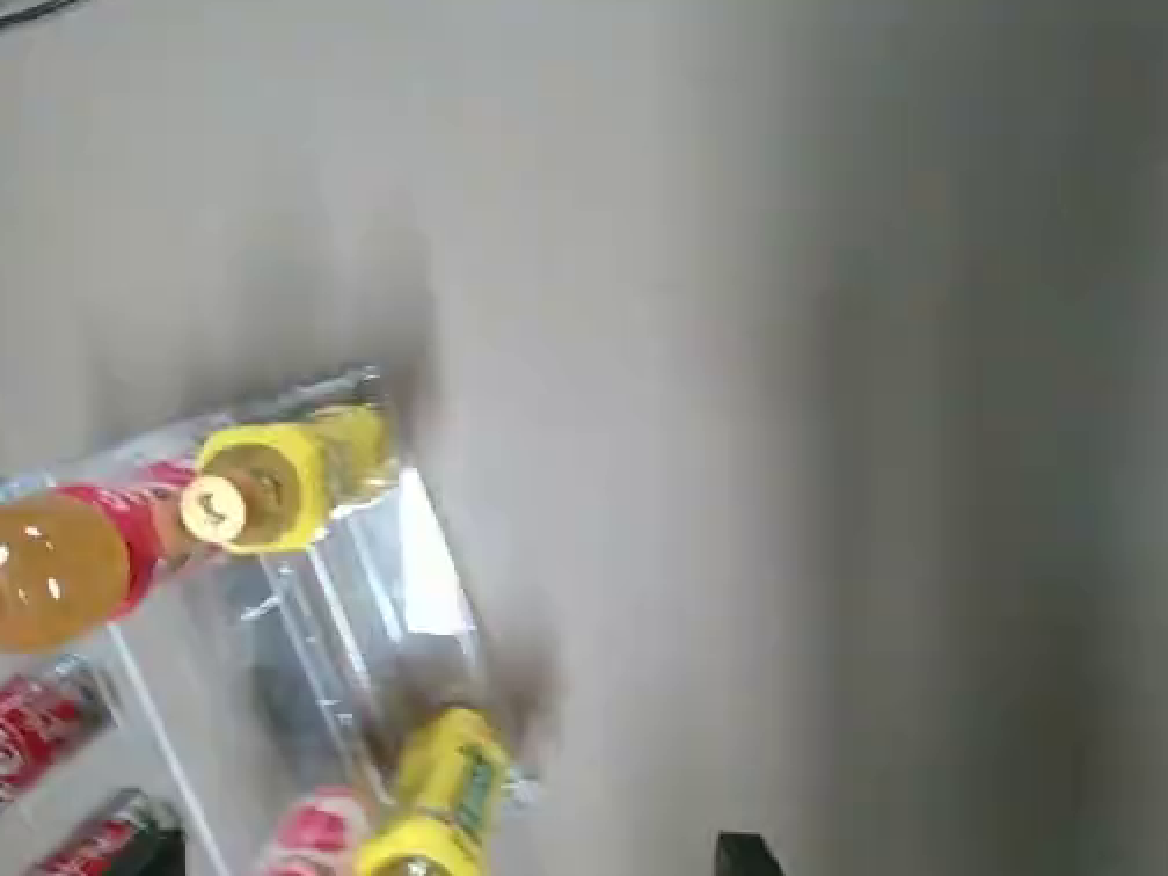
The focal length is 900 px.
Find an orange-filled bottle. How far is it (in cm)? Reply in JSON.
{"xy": [45, 566], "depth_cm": 35.7}
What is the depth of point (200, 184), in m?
0.569
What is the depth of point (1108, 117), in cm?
50.6
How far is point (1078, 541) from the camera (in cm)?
55.8
